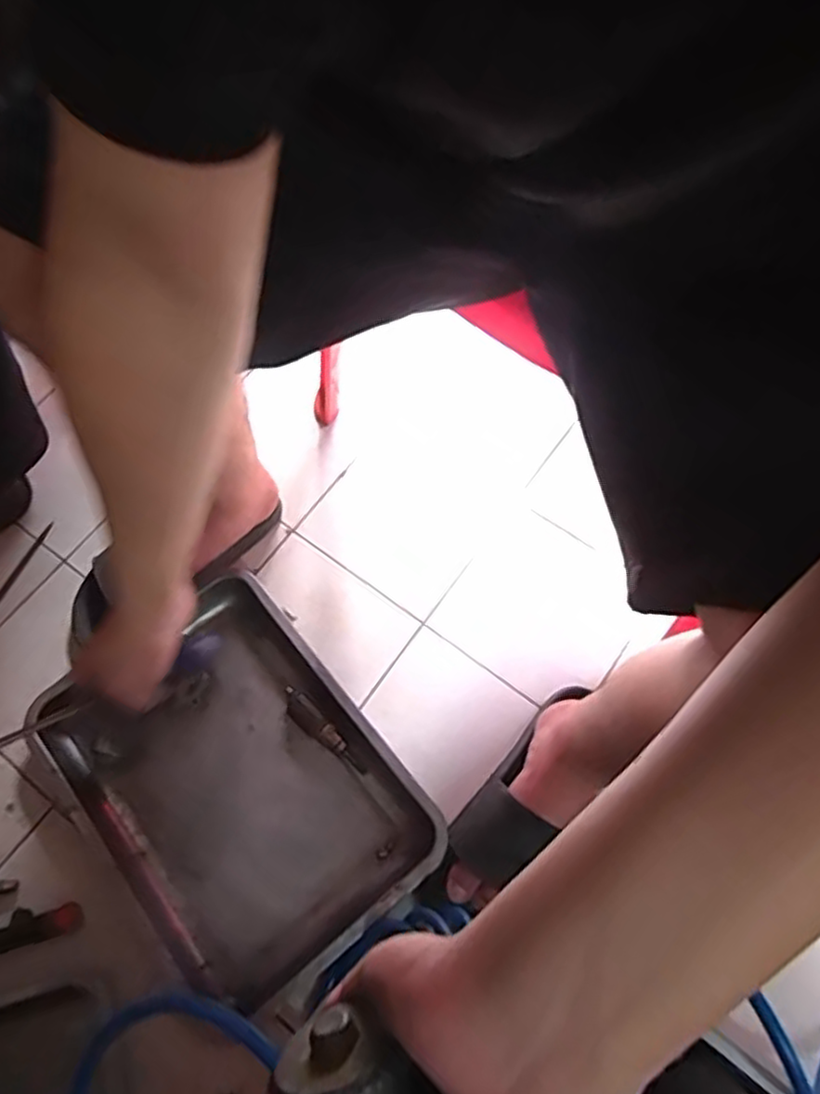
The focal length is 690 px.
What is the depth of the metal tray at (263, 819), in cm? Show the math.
Edges: (75, 719), (301, 1004)
Physical size ≈ 38.2 cm
Size in pixels = √((301 - 75)² + (1004 - 719)²) = 364 px
Depth = focal length × physical size / size in pixels = 690 × 38.2 / 364 = 72.4 cm
